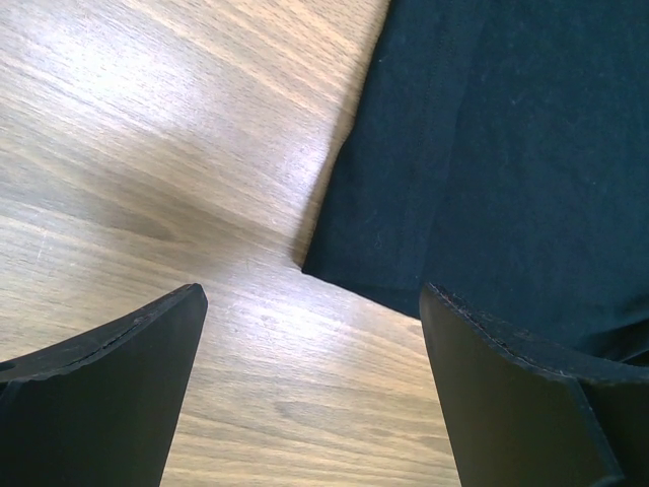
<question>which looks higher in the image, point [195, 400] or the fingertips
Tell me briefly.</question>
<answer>The fingertips are higher in the image.</answer>
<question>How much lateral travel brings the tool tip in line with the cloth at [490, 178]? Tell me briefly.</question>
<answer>105 millimetres right, more or less.</answer>
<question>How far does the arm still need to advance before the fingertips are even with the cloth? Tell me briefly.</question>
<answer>Close to 103 millimetres.</answer>
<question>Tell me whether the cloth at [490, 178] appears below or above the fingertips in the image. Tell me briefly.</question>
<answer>In the image, the cloth at [490, 178] is above the fingertips.</answer>
